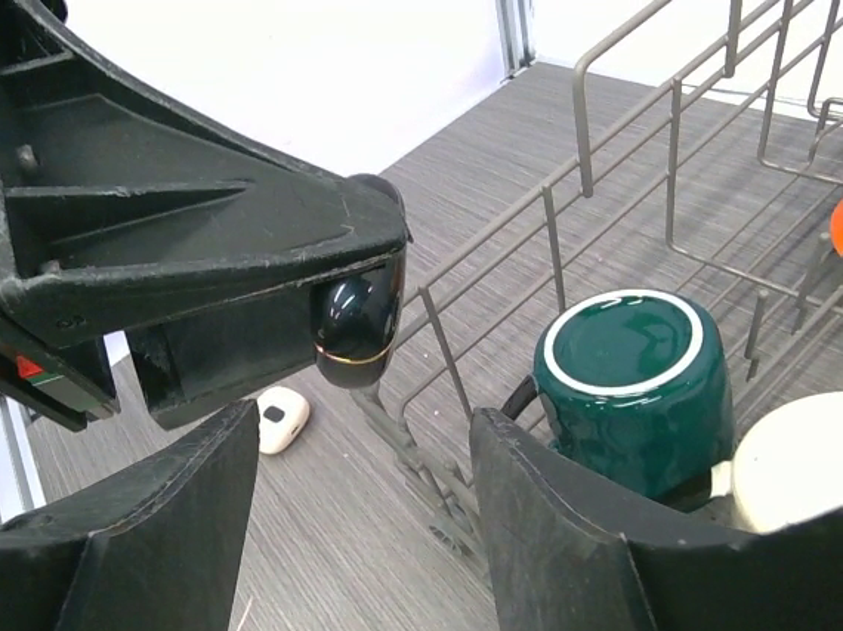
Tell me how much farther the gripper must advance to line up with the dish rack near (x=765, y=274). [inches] 8.7 inches
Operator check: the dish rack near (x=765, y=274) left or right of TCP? right
